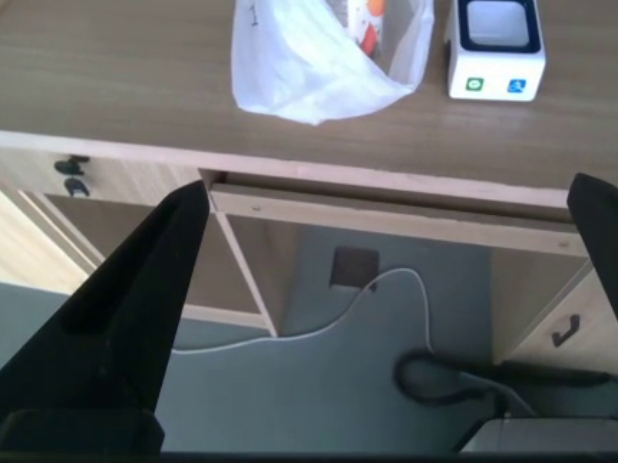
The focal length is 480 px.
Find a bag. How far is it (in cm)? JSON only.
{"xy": [306, 76], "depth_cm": 44.1}
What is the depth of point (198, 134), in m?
0.511
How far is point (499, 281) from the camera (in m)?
1.096
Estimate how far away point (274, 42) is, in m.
0.437
